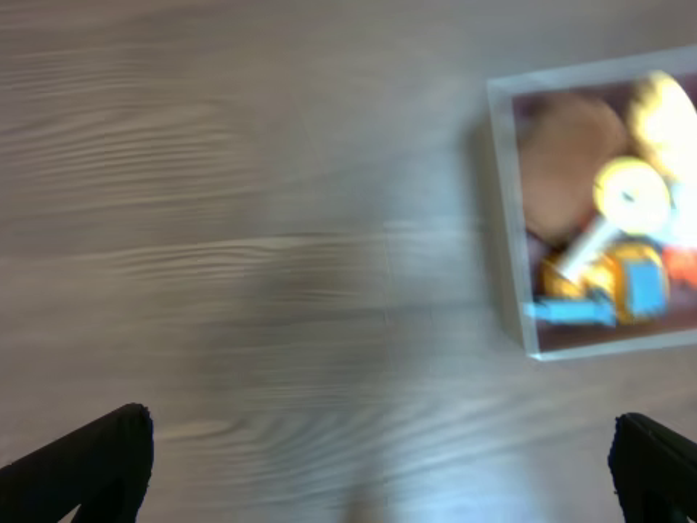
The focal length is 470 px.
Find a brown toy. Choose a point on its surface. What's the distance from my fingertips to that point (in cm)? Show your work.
Where the fingertips would meet: at (380, 429), depth ≈ 9.5 cm
Brown toy: at (575, 138), depth ≈ 33.7 cm
Forward = object depth − fingertip depth = 33.7 − 9.5 = 24.2 cm
Right of the fingertips ≈ 13.7 cm
Down from the fingertips ≈ -12.3 cm
Total distance = √(forward² + right² + down²) = √(24.2² + 13.7² + (-12.3)²) = 30.4 cm
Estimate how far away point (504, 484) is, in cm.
43.1
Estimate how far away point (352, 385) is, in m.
0.43
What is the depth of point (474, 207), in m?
0.42
